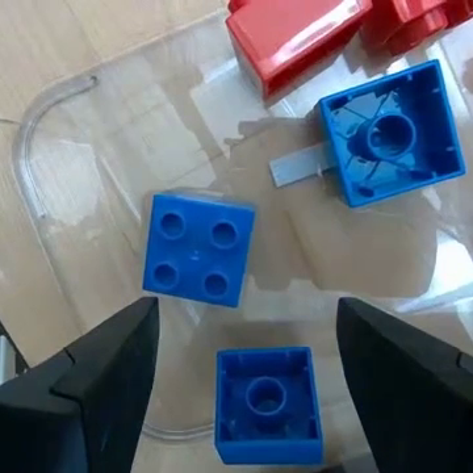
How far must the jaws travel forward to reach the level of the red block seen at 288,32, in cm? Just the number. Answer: 2.2
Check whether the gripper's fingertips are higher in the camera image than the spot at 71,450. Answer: yes
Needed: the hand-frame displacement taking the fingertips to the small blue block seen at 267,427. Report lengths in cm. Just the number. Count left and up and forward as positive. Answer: (-0.7, -4.1, 0.2)
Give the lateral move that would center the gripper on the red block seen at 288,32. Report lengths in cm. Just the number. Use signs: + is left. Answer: -1.0
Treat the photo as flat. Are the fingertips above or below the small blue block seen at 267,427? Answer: above
